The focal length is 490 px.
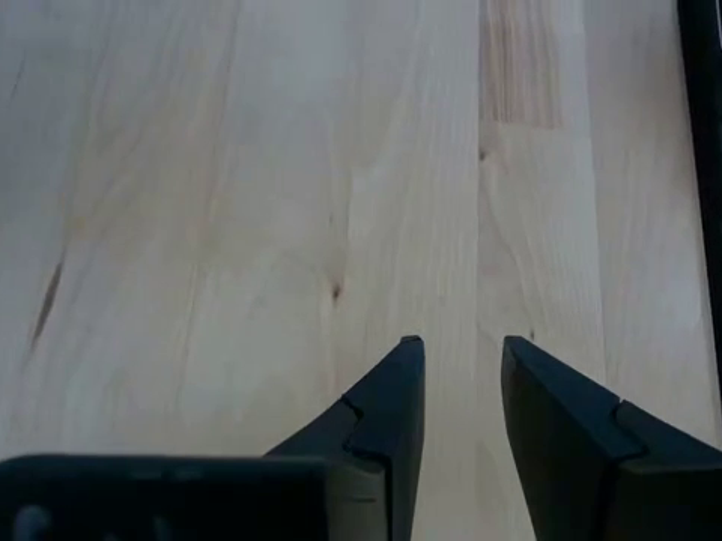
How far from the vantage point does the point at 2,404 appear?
5.83 inches

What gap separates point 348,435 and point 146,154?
0.470 feet

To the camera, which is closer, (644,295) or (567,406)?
(567,406)

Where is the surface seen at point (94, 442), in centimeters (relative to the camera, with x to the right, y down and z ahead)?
(-7.7, 5.0, 14.7)

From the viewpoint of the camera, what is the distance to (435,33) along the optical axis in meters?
0.19

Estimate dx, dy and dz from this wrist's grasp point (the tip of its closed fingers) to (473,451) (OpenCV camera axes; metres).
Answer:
(0.017, 0.039, 0.048)

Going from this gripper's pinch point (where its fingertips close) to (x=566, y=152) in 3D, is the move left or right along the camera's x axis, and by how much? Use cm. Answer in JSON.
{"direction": "right", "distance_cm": 6.1}

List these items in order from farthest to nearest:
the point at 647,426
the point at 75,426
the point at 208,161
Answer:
the point at 208,161, the point at 75,426, the point at 647,426

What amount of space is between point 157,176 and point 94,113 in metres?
0.03

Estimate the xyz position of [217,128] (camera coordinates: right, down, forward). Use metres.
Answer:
(-0.050, -0.050, 0.176)

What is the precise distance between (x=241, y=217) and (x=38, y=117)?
0.07 m

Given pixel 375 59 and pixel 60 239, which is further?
pixel 375 59

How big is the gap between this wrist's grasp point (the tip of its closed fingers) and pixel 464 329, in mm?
60

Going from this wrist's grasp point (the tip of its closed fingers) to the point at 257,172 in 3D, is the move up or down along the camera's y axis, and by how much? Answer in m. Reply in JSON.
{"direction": "up", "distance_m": 0.054}

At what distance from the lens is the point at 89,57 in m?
0.18

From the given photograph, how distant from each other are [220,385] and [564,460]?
0.385 ft

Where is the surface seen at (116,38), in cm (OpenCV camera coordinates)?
(-8.6, -8.3, 18.1)

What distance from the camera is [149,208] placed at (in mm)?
167

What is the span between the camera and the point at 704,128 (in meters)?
0.20

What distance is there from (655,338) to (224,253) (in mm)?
158

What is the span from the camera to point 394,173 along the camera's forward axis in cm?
17.8

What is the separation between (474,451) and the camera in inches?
6.16

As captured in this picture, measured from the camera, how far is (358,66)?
18.7 cm

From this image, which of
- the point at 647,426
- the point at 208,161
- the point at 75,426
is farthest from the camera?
the point at 208,161

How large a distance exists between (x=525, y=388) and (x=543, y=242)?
109mm

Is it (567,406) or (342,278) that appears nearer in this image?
(567,406)

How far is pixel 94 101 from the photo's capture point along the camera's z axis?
0.17 m
